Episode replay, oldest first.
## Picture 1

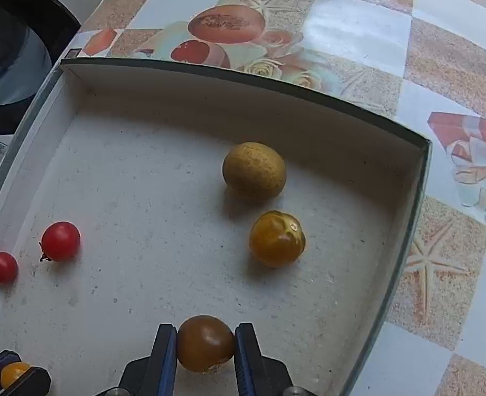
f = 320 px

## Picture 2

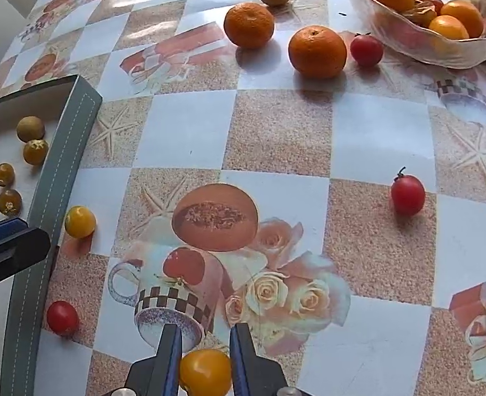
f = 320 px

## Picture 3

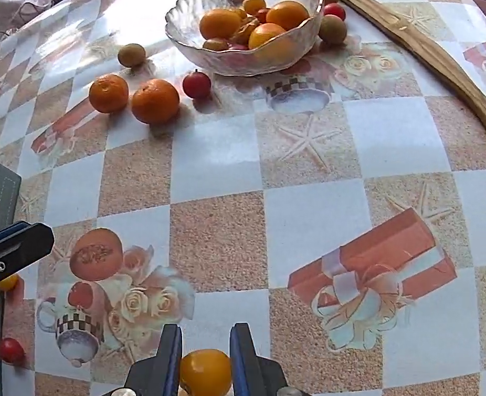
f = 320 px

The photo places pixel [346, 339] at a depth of 0.164 metres.
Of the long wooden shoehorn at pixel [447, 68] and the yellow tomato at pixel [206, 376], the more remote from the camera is the long wooden shoehorn.
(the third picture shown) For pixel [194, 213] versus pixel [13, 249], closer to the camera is pixel [13, 249].
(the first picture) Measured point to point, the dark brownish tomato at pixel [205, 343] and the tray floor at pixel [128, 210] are 0.087 metres apart.
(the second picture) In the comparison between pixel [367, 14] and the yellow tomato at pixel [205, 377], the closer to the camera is the yellow tomato at pixel [205, 377].
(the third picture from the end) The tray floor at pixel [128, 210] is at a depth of 0.162 metres.
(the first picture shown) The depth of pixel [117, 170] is 0.172 metres.
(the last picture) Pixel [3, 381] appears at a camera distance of 0.202 metres.
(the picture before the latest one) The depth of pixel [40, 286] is 0.193 metres.
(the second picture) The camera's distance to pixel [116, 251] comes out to 0.198 metres.
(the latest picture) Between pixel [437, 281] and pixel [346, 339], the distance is 0.066 metres.
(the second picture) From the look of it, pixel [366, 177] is 0.179 metres from the camera.
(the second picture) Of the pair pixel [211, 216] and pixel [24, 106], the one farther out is pixel [24, 106].
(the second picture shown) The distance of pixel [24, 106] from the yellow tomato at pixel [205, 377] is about 0.306 metres.
